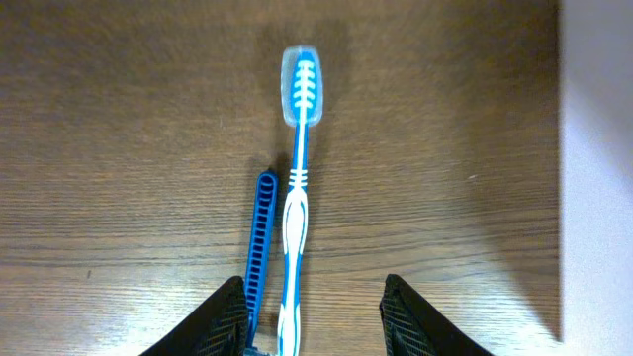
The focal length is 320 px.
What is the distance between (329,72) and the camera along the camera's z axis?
170 millimetres

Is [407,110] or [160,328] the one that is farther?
[160,328]

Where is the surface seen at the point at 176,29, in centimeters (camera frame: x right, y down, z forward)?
(-7.7, -8.2, 17.4)

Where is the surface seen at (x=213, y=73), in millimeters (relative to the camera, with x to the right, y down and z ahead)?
(-57, -58, 176)

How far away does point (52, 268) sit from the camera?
206 mm

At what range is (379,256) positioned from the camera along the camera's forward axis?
0.18 metres

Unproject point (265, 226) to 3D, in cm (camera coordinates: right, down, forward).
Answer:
(-2.9, 2.7, 17.9)

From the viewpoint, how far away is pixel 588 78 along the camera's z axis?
0.16 m

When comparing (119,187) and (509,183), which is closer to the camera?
(509,183)

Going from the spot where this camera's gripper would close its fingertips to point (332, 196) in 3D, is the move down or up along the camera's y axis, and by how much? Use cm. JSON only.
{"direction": "up", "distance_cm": 2.4}

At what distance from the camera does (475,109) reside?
166 millimetres

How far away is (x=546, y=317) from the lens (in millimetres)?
180

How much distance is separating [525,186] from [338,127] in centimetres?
10.4

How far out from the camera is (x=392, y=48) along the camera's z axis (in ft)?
0.54

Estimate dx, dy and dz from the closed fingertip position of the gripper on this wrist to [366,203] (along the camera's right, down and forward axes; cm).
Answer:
(2.8, -2.0, 8.4)

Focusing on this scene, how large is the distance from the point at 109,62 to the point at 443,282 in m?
0.23

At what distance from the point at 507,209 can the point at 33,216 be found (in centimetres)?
28.5

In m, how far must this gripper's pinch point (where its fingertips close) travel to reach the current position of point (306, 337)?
0.12

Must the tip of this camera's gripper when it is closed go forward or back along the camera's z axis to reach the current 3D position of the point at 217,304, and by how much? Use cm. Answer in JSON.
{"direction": "back", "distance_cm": 2.0}

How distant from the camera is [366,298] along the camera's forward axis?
189mm

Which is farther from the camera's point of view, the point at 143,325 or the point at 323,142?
the point at 143,325

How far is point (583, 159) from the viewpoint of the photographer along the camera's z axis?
0.16 m

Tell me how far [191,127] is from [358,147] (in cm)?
9.5

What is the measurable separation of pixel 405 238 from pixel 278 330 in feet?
0.31

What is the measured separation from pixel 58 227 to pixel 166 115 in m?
0.10
